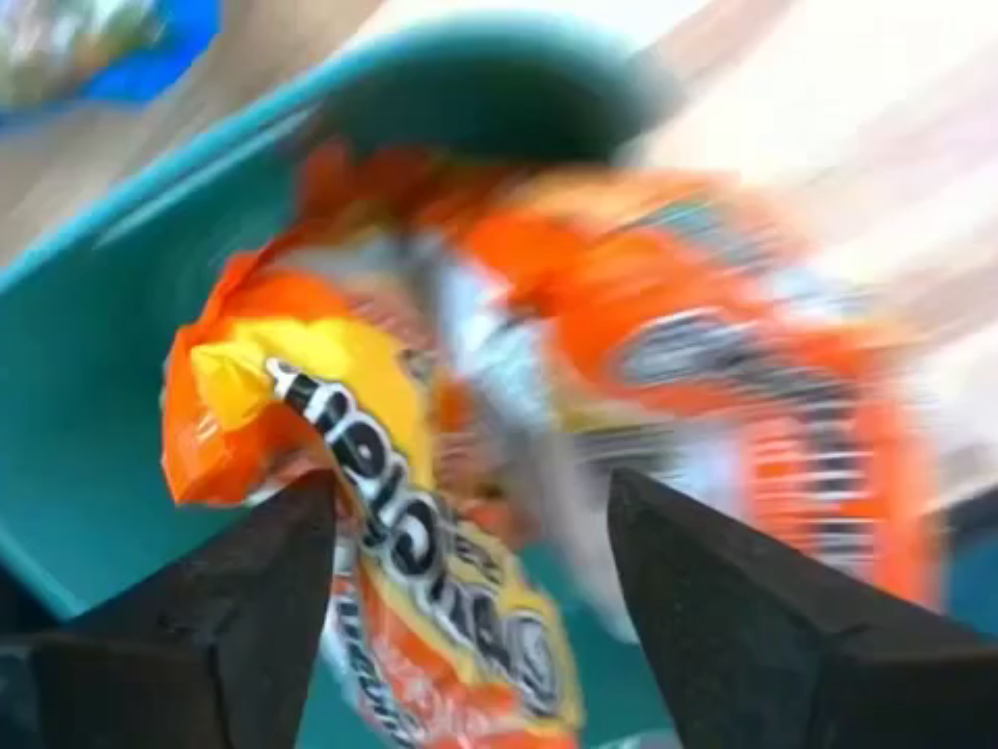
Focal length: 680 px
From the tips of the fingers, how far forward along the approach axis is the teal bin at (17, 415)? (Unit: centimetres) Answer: 3.7 cm
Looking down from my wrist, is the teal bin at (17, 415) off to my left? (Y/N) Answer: Y
